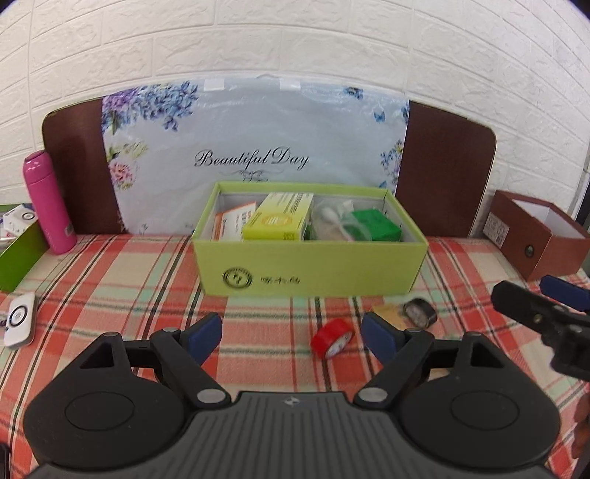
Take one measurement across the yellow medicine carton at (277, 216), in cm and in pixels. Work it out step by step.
Physical size ≈ 7.1 cm
Opposite edges: (250, 216), (309, 217)
Size in pixels = √((309 − 250)² + (217 − 216)²) = 59 px
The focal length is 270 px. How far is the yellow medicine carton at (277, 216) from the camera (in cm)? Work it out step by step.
Distance from the camera = focal length × physical size ÷ size in pixels = 270 × 7.1 ÷ 59 = 32.5 cm
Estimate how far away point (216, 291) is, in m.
0.333
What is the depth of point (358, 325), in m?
0.317
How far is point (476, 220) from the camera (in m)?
0.505
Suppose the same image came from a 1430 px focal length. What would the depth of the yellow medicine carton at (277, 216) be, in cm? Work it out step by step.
Distance from the camera = focal length × physical size ÷ size in pixels = 1430 × 7.1 ÷ 59 = 172.1 cm
